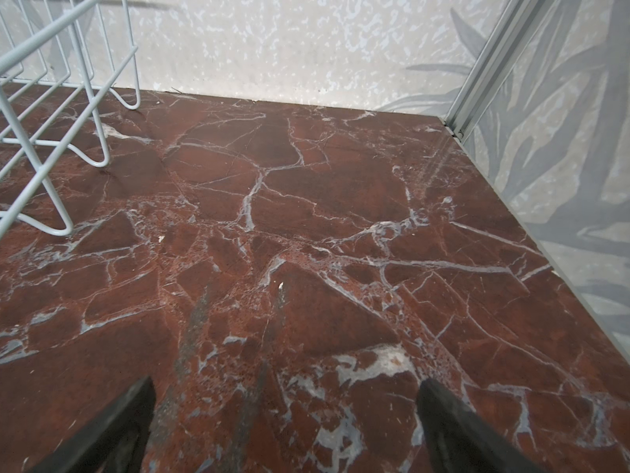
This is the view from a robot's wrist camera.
Can you tell me whether the point at 516,440 or the point at 188,230 is closer to the camera? Tell me briefly.
=> Should be the point at 516,440.
Give me the depth of the point at 365,148. Tell me briefly.
=> 34.0 centimeters or so.
What's the camera depth reading for the point at 106,370? Tell me briefly.
=> The point at 106,370 sits about 13.9 centimeters away.
Based on this photo, what's the distance between the point at 188,230 and the point at 395,447? Tell me briefly.
=> Around 19.6 centimeters.
Please tell me the depth of the point at 443,416 as seen from the camera. Tell me briefly.
=> 8.4 centimeters or so.
From the camera's point of view, is the point at 395,447 or the point at 108,440 farther away? Tell me briefly.
=> The point at 395,447 is further.
Report the point-to-point distance between the point at 443,416 and the point at 106,370. Tell me briefly.
=> Approximately 16.9 centimeters.
What's the distance between the point at 365,148 and the point at 108,440? Tell me briefly.
=> About 33.6 centimeters.
